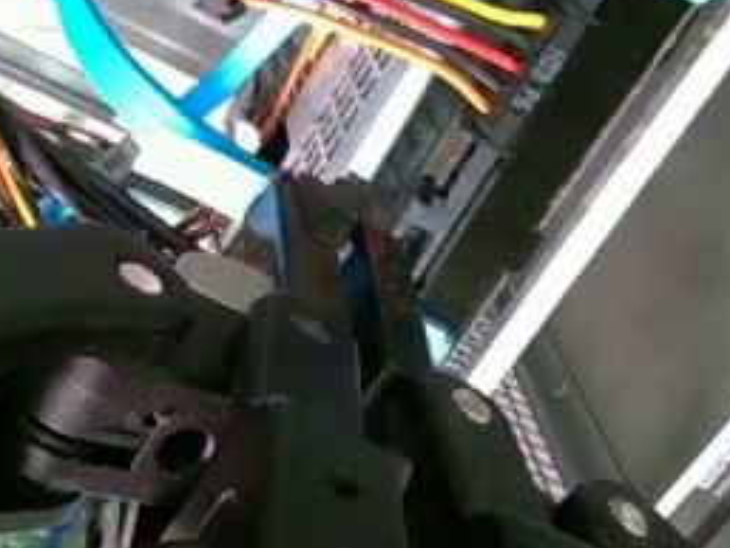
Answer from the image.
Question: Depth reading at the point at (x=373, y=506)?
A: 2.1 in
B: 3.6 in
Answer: B: 3.6 in

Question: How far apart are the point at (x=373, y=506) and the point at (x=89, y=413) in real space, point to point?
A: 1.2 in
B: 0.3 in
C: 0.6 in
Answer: A: 1.2 in

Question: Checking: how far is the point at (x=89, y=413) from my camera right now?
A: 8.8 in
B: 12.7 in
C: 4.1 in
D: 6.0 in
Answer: C: 4.1 in

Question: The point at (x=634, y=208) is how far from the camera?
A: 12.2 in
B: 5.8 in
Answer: A: 12.2 in

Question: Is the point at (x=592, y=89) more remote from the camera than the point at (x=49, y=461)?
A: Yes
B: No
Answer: A: Yes

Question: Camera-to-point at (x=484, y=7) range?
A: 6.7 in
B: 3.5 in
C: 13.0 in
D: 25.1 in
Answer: A: 6.7 in

